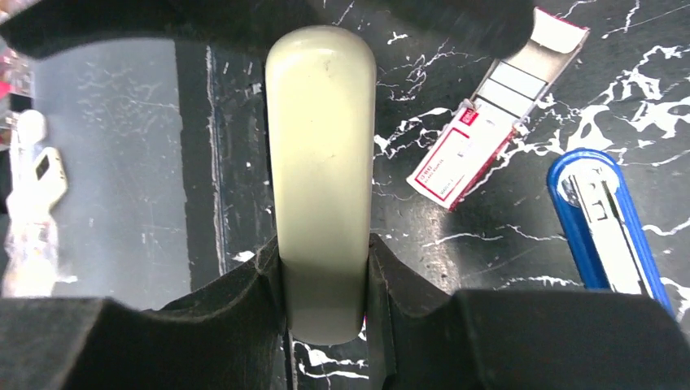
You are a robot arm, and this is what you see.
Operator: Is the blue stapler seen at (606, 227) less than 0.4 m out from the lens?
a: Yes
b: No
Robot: a
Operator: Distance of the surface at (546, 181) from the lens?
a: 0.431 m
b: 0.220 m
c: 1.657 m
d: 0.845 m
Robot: b
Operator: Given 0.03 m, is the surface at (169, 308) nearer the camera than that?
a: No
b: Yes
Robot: a
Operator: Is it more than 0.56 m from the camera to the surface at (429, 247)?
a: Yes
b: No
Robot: b
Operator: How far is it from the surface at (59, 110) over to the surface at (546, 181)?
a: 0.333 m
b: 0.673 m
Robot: b
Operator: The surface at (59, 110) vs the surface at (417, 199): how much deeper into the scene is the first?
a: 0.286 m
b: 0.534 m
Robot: a
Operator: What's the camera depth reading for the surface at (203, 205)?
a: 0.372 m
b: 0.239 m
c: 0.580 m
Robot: a
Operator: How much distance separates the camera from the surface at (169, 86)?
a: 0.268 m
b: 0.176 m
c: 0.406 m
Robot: c
